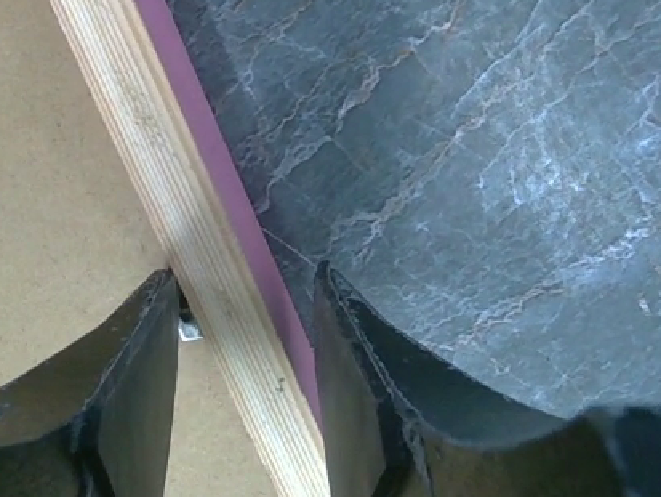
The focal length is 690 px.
Question: How far is the surface at [592, 24] to the surface at [495, 64], in inches? Reply in plain English.
Answer: Around 0.8 inches, point to point.

Question: depth of the surface at [517, 266] relative to the surface at [92, 465], how much more
I need it in inches. Reply in plain English.
Answer: Depth difference is 3.5 inches.

Question: Given 8 inches, is the surface at [183, 282] nearer the camera than that? (yes/no)
Answer: Yes.

Question: The surface at [92, 465] from the surface at [517, 266], distance, in inches? Reply in plain English.
Answer: They're about 4.4 inches apart.

Question: Compute the norm of the vector from the surface at [317, 58] to the surface at [183, 282]. I need it in inches. Reply in plain English.
Answer: Roughly 2.2 inches in a straight line.

Question: What's the depth of the surface at [592, 24] in this frame, in inches? Reply in plain English.
Answer: Roughly 5.4 inches.

